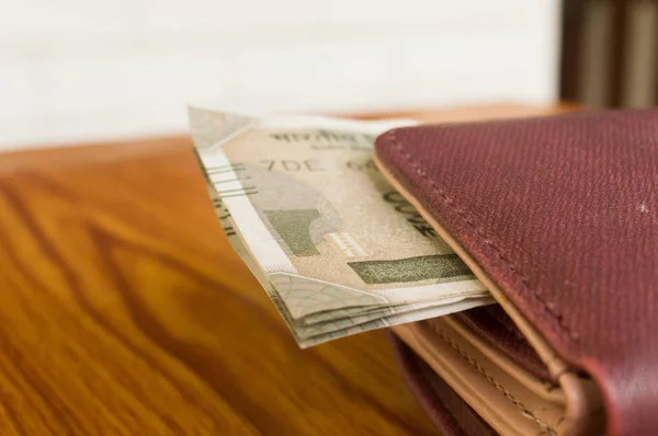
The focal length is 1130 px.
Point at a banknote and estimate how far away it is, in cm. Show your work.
Location: (326, 225)
Opposite edges: (190, 109), (438, 314)
Apparent span = √((438 - 190)² + (314 - 109)²) = 322 px
True span ≈ 6.5 cm
Depth = focal length · true span / apparent span = 1130 · 6.5 / 322 = 22.8 cm
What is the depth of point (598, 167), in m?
0.226
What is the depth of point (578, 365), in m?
0.177
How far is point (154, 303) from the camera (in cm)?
28.3
